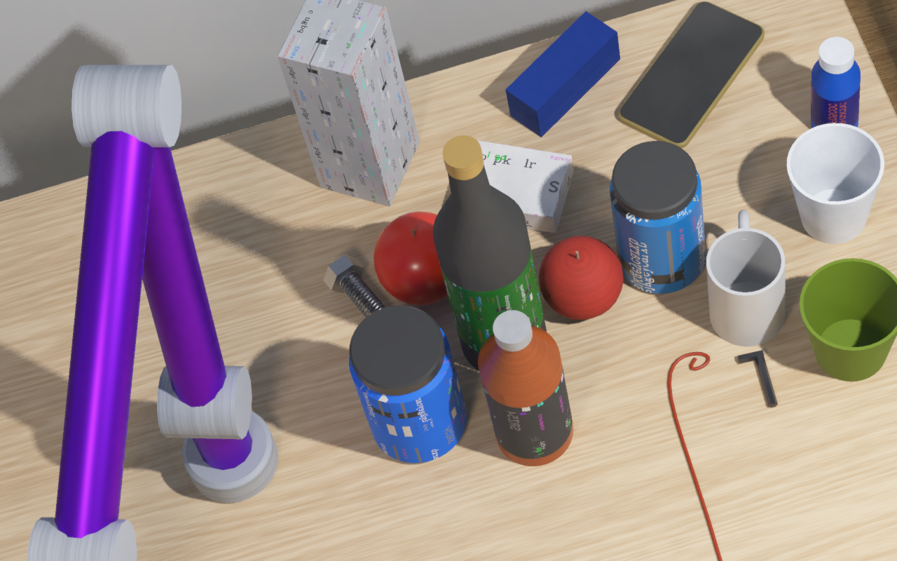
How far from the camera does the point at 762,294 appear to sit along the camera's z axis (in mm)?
1932

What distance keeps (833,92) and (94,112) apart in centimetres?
69.6

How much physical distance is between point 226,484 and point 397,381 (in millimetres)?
195

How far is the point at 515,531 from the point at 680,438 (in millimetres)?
161

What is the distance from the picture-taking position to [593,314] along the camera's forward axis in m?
2.01

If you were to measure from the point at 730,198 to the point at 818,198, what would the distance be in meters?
0.08

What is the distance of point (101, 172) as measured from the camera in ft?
5.47

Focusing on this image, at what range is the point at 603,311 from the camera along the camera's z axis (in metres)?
2.01

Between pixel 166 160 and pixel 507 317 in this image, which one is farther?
pixel 507 317

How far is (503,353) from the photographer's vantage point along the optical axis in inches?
72.72

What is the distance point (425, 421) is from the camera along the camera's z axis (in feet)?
6.31

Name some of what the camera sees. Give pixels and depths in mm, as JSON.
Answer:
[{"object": "bottle", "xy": [835, 84], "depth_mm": 2024}, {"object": "phone", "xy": [691, 74], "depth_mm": 2144}]

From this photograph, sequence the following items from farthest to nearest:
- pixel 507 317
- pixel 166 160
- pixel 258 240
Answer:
pixel 258 240 → pixel 507 317 → pixel 166 160

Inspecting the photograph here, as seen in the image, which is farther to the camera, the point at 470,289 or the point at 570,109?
the point at 570,109

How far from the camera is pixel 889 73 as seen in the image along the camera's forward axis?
9.775ft

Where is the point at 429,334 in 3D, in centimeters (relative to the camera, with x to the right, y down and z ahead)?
(-1.5, 4.4, 189.3)

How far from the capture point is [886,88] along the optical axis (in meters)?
2.97

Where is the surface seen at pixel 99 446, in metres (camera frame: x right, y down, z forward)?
(-0.251, 0.119, 1.677)
